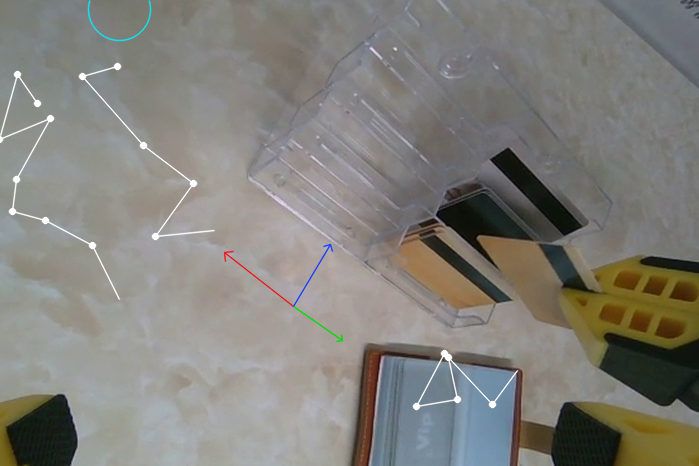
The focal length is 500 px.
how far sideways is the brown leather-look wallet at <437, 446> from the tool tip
3.4 inches to the right
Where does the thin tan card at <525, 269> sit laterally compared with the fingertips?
4.5 inches to the right
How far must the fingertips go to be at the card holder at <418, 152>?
12.1 inches
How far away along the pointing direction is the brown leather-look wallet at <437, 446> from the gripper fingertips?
6.9 inches
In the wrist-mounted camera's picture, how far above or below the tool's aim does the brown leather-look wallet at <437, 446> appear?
8.1 inches down
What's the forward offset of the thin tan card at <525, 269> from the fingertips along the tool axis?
6.5 inches
